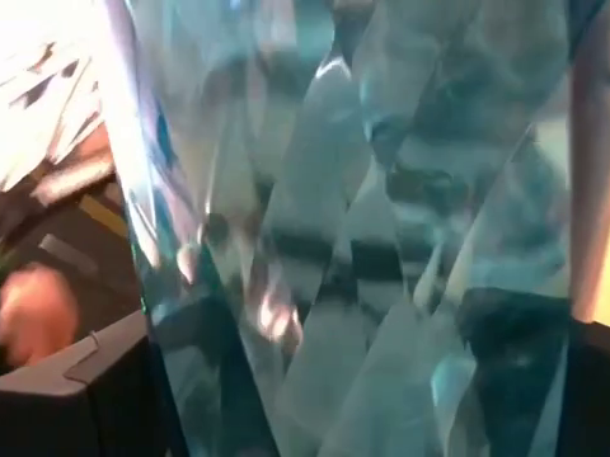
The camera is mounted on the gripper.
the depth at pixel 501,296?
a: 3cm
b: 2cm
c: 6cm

c: 6cm

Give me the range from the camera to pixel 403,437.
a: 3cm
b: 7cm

b: 7cm

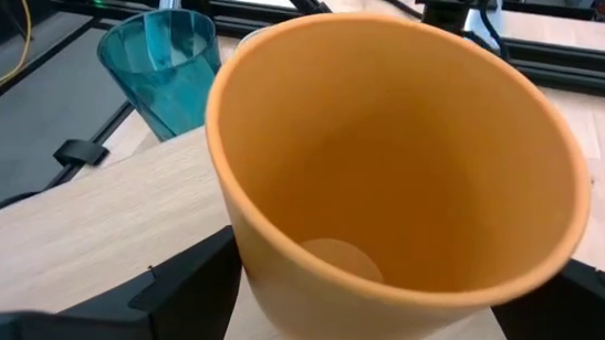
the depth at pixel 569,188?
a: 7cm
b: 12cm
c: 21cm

a: 7cm

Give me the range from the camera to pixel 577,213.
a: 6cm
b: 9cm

a: 6cm

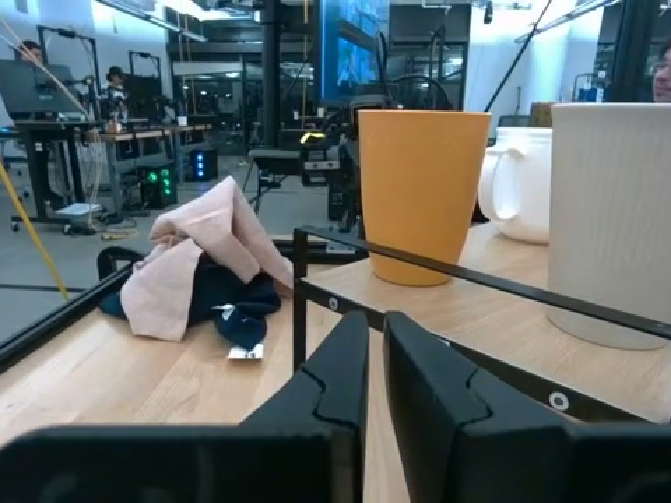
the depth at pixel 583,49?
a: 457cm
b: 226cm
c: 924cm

a: 457cm

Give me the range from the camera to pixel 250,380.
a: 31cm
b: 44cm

b: 44cm

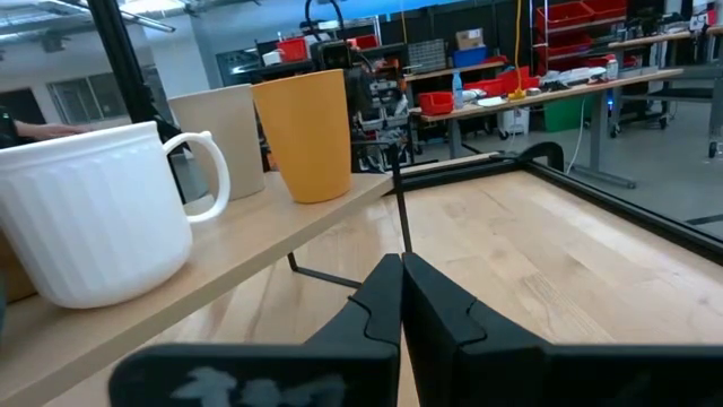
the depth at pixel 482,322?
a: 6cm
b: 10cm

a: 6cm

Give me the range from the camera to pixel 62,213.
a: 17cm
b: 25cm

a: 17cm

